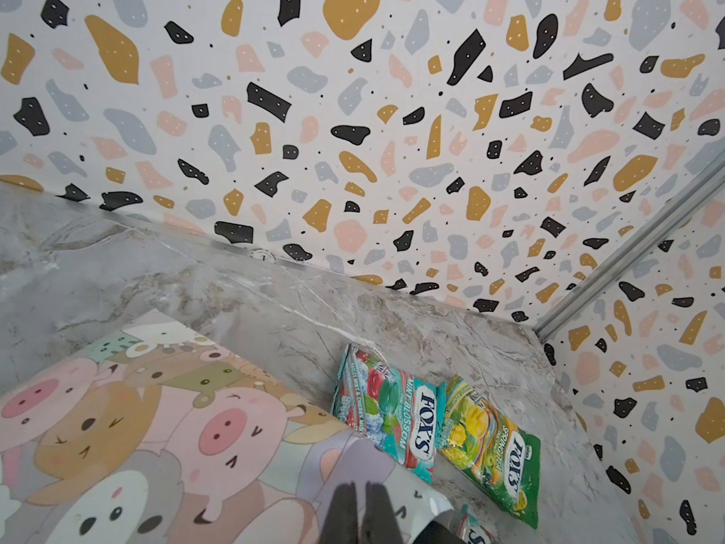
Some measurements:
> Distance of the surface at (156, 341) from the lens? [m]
The depth is 0.269 metres.
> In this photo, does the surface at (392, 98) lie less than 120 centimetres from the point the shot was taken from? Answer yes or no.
Yes.
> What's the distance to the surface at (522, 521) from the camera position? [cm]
The camera is 46.2 centimetres from the surface at (522, 521).
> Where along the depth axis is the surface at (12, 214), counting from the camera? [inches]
Roughly 17.6 inches.
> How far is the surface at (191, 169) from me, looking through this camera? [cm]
That's 51.9 centimetres.
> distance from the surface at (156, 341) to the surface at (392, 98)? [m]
0.382 metres
